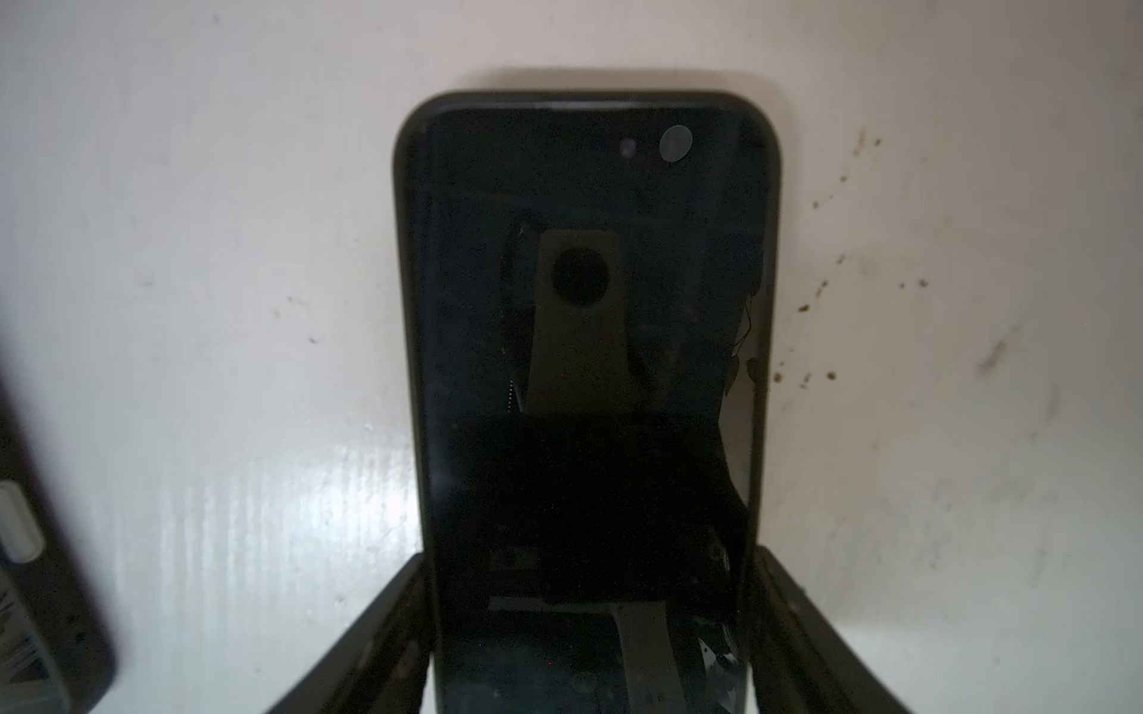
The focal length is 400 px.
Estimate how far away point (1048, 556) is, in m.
0.101
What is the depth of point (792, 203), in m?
0.090
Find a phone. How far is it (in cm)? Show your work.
Pixel: (621, 167)
Edges: (413, 403), (764, 403)
Span in the image = 764 - 413 = 351 px
True span ≈ 7.3 cm
Depth = focal length × true span / span in the image = 400 × 7.3 / 351 = 8.3 cm
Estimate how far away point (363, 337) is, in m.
0.092
